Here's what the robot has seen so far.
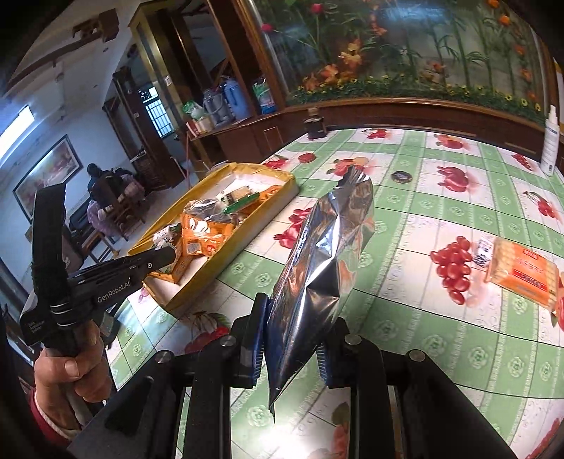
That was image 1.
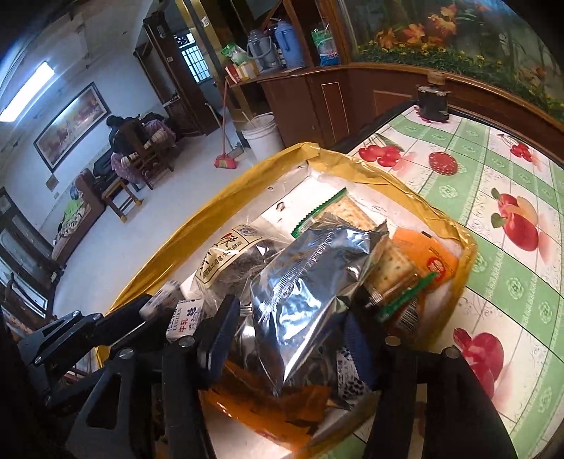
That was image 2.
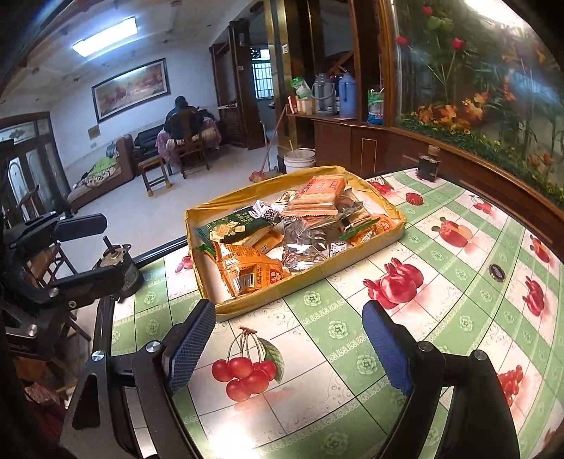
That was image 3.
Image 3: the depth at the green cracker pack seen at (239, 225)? 266 millimeters.
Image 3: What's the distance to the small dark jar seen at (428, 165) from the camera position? 450 millimeters.
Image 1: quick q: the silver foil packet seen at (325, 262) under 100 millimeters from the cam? Yes.
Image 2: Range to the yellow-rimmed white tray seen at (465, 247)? 111 millimeters.
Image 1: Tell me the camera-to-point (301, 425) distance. 131 millimeters.
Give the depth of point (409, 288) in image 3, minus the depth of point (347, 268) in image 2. 132 millimeters.
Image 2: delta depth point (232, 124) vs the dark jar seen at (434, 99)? 1908 millimeters.
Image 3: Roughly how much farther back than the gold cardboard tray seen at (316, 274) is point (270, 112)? 3436 millimeters.
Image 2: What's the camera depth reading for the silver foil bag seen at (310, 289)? 102 millimeters.
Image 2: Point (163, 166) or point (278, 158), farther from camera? Point (163, 166).
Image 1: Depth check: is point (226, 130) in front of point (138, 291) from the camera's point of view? No.
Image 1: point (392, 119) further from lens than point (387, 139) Yes.
